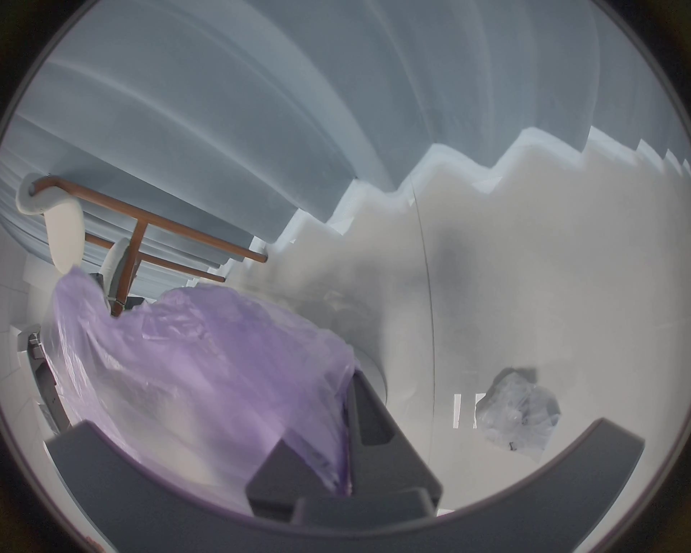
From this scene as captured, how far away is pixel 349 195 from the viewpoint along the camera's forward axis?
1.357ft

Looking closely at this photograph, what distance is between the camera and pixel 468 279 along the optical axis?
25.2cm

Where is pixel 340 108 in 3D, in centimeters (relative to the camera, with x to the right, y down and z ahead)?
(-0.3, -21.1, 18.3)

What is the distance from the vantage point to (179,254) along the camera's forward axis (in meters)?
0.61

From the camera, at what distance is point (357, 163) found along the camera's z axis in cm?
31.1

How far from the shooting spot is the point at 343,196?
407 mm

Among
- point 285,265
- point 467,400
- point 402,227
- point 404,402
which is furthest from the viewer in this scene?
point 285,265

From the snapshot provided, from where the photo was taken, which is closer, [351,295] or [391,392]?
[391,392]

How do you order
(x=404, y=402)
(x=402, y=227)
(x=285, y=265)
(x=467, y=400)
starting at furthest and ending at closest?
(x=285, y=265)
(x=402, y=227)
(x=404, y=402)
(x=467, y=400)

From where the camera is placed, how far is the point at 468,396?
0.693 ft

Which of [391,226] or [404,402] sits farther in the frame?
[391,226]

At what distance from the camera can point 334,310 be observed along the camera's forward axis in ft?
1.26

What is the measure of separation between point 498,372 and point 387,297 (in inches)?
8.34

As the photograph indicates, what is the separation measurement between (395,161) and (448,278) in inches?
8.41

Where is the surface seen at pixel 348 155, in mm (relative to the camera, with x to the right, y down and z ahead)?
(10, -222, 302)

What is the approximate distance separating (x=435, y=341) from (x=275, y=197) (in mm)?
488

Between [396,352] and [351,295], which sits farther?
[351,295]

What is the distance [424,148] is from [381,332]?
1.141 ft

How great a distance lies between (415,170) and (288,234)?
38.4 centimetres

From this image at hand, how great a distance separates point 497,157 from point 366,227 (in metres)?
0.28

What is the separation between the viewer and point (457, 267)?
265 mm

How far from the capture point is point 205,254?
25.76 inches

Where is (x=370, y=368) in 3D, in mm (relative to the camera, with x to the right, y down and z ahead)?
(48, 157, 304)
